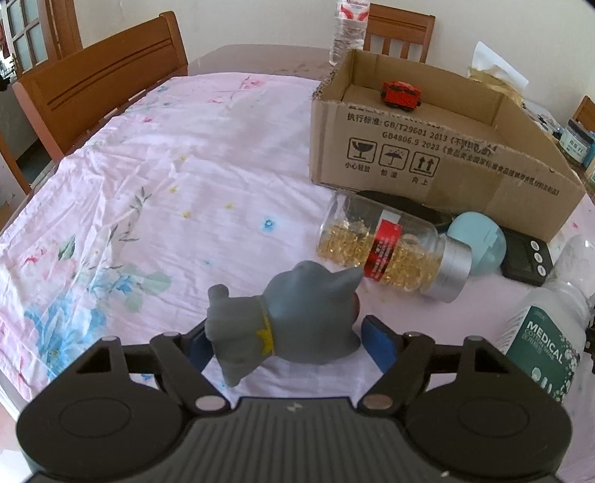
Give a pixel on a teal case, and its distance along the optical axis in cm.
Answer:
[476, 244], 17.4 cm

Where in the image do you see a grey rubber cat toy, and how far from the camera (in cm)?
(297, 320), 11.9 cm

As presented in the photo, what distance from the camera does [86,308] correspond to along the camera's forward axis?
14.9 centimetres

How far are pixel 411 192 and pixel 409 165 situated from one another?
26 mm

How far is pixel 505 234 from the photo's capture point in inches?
7.89

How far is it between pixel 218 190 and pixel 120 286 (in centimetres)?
10.8

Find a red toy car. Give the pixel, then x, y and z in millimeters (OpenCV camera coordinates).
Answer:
(400, 94), at (129, -185, 306)

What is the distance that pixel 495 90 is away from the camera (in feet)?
0.98

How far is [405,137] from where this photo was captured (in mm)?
177

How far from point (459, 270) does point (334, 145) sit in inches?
4.77

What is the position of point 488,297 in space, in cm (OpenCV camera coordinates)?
(13.9, 3.9, 17.0)

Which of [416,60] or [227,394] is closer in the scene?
[227,394]

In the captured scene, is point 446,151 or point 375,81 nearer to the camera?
point 446,151

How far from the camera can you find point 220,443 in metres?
0.04

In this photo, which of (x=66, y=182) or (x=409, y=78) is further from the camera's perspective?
(x=409, y=78)

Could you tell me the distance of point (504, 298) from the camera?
0.554 ft

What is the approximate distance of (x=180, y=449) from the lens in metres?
0.04

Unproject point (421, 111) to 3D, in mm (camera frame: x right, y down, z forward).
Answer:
(168, -178, 330)

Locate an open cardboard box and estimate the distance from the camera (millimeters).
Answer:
[431, 168], 188 millimeters

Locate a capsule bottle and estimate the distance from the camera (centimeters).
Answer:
(389,251), 14.7 centimeters

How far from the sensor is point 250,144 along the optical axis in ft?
0.87

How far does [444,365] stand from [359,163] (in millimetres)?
158

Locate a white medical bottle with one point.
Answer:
[541, 347]
